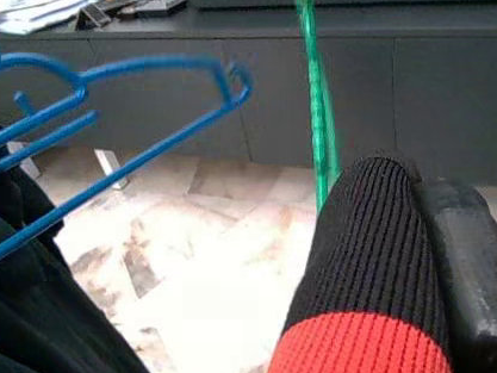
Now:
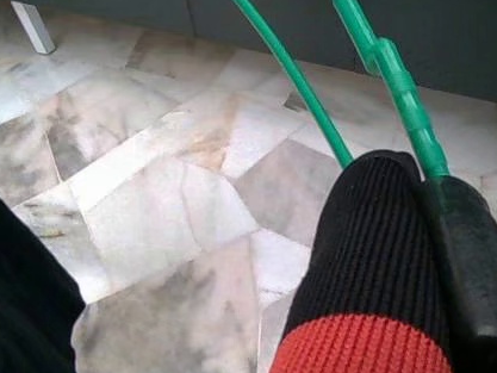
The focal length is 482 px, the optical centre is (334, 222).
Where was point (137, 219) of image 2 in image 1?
[207, 330]
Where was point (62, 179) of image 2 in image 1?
[138, 297]
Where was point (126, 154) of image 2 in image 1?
[194, 269]
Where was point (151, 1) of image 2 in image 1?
[213, 136]
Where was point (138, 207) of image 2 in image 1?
[208, 318]
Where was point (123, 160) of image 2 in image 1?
[191, 275]
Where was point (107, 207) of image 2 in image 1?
[180, 321]
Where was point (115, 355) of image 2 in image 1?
out of view
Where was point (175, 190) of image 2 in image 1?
[240, 299]
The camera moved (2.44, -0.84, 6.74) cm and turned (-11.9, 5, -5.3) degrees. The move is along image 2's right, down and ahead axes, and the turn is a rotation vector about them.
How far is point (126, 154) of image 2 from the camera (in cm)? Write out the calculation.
In image 1: (194, 269)
Lens distortion: small
Without the rotation = (194, 269) rotated by (11.9, -5, 5.3) degrees = (147, 153)
Disparity in x = 147 - 126 = 21 px
Pixels from centre = 147 - 334 = -187 px
Depth = (focal length * move right - pixels from centre * move ahead) / disparity = (482 * 2.44 - (-187) * 6.74) / 21 = (1176.08 - (-1260.38)) / 21 = 2436.46 / 21 = 116.0 cm
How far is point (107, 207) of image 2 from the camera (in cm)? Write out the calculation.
In image 1: (180, 321)
Lens distortion: small
Without the rotation = (180, 321) rotated by (11.9, -5, 5.3) degrees = (131, 204)
Disparity in x = 131 - 107 = 24 px
Pixels from centre = 131 - 334 = -203 px
Depth = (focal length * move right - pixels from centre * move ahead) / disparity = (482 * 2.44 - (-203) * 6.74) / 24 = (1176.08 - (-1368.22)) / 24 = 2544.3 / 24 = 106.0 cm
